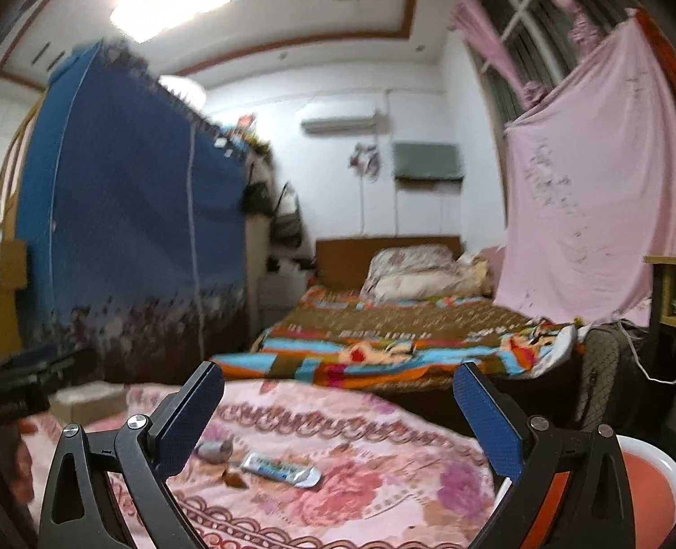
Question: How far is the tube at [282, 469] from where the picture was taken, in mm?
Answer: Approximately 202 mm.

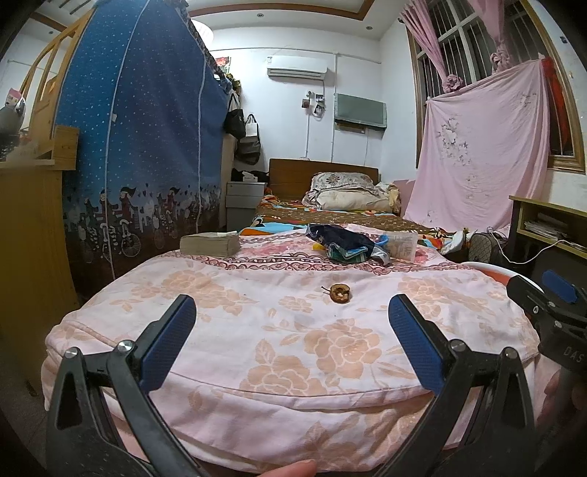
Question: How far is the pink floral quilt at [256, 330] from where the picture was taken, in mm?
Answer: Approximately 169 mm.

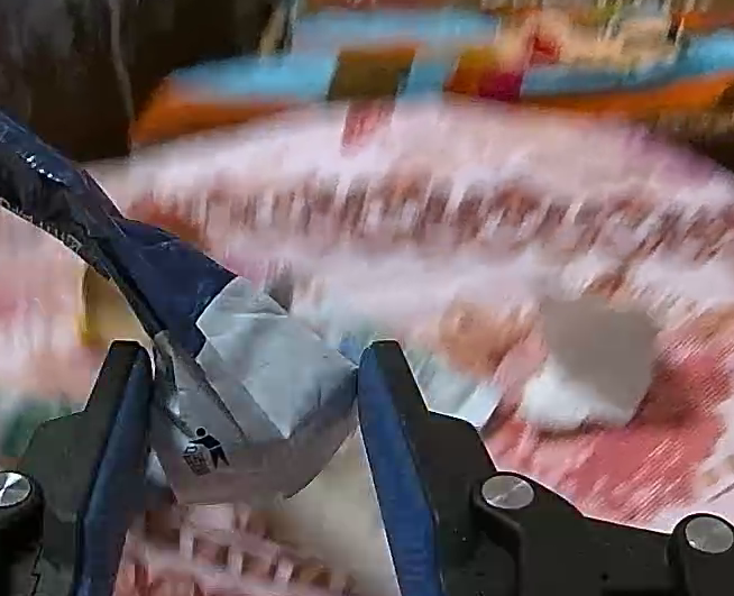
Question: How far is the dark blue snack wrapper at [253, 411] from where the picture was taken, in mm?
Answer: Approximately 111 mm.

